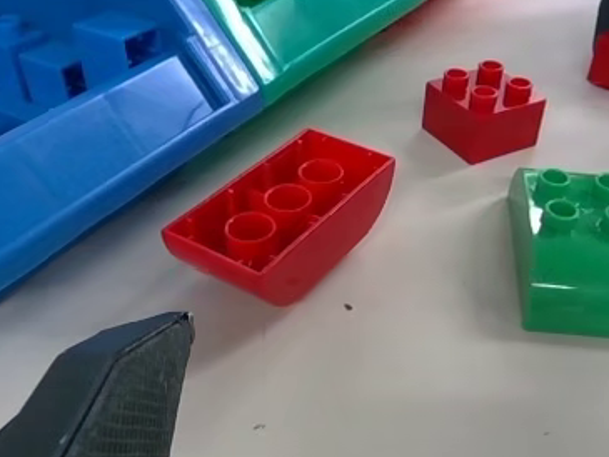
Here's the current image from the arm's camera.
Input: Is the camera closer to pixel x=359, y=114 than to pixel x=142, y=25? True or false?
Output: false
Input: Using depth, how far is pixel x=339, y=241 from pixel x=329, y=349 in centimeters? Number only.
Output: 3.1
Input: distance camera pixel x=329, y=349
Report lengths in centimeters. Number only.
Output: 16.1
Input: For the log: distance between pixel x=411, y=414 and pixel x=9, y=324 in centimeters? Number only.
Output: 10.5
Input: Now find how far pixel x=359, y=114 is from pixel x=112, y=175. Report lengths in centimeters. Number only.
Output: 11.7
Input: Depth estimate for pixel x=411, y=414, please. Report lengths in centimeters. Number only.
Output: 14.4
